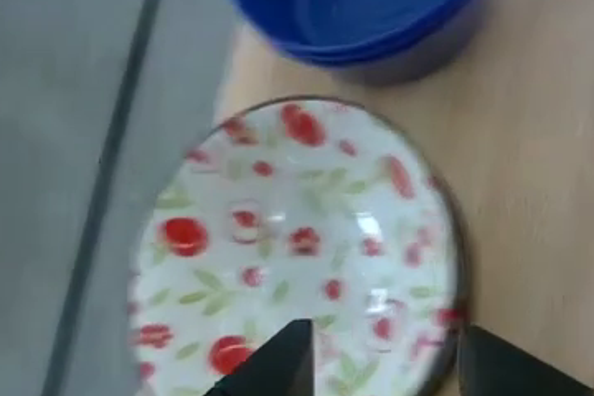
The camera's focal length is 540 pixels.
lateral correction for the top blue bowl at (x=332, y=17) - left by 0.7 in
the top blue bowl at (x=332, y=17) forward distance from tips along the approach axis - 8.7 in
gripper-frame up/down to the top blue bowl at (x=332, y=17) - up by 3.1 in
